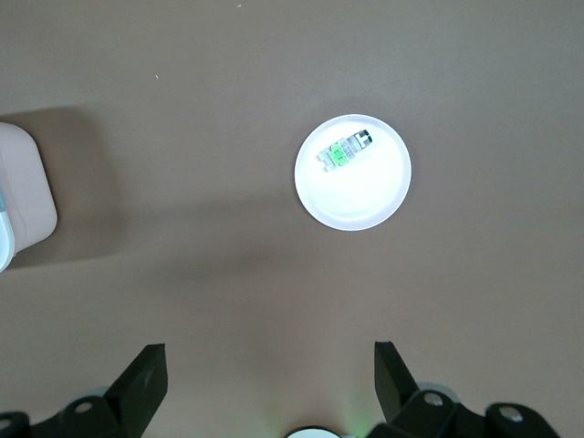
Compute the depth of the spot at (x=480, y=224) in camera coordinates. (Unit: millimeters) 589 millimeters
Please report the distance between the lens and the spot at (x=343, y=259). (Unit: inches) 24.0 inches
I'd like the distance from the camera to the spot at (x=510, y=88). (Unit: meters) 0.541 meters
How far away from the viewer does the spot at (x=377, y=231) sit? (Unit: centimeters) 59.8 centimeters
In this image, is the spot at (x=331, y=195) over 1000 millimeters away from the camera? no
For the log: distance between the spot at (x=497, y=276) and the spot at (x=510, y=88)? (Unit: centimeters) 30.8 centimeters
